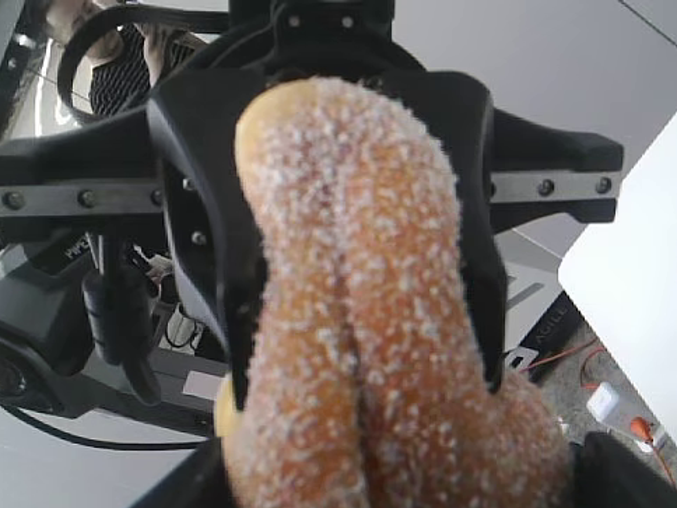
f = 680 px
Quick one: gripper-relative move to the bread, all three components in m? Answer in a sentence. -> Move 0.003 metres left, 0.028 metres up and 0.031 metres back.
